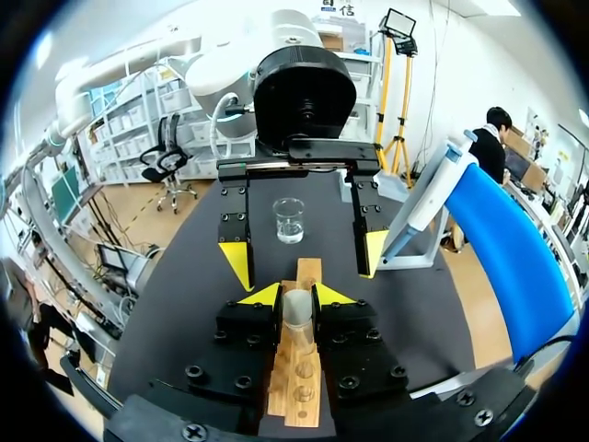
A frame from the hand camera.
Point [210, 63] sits 19.4 centimeters from the camera.
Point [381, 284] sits 33.6 centimeters from the camera.
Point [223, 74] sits 19.8 centimeters from the camera.
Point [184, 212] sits 175.8 centimeters from the camera.
